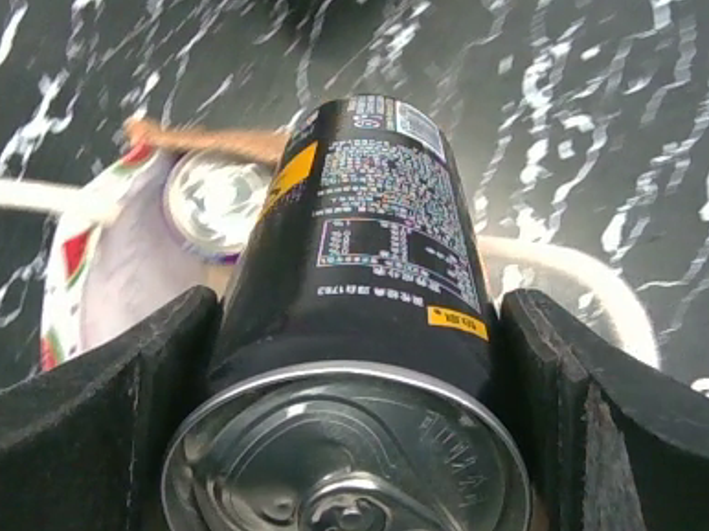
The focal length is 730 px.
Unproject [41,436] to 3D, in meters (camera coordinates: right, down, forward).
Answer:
(-0.032, 0.018, 0.078)

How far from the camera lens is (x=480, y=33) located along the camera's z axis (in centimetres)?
46.4

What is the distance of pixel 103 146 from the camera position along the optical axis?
18.00 inches

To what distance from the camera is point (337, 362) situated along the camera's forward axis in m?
0.102

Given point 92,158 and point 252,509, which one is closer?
point 252,509

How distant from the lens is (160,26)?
1.497 ft

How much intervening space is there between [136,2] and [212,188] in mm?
183

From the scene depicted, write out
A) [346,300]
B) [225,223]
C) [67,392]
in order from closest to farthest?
[67,392], [346,300], [225,223]

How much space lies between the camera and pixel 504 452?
0.107 metres

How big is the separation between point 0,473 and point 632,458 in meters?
0.062

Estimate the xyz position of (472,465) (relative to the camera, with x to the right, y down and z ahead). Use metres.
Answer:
(0.018, 0.030, 0.108)

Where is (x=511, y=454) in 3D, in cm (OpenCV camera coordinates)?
(2.3, 2.8, 10.7)

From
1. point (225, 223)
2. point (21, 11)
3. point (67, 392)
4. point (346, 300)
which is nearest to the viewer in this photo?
point (67, 392)

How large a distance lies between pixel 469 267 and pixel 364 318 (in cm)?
3.7

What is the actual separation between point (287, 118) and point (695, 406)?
1.320ft

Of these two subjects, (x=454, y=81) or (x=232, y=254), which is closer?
(x=232, y=254)

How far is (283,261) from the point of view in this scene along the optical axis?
130mm

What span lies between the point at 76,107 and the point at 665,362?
16.41 inches

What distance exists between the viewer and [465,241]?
150 millimetres

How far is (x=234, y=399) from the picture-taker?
104 mm

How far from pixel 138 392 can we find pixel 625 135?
436 millimetres

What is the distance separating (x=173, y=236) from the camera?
13.83 inches

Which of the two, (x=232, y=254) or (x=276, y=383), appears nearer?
(x=276, y=383)
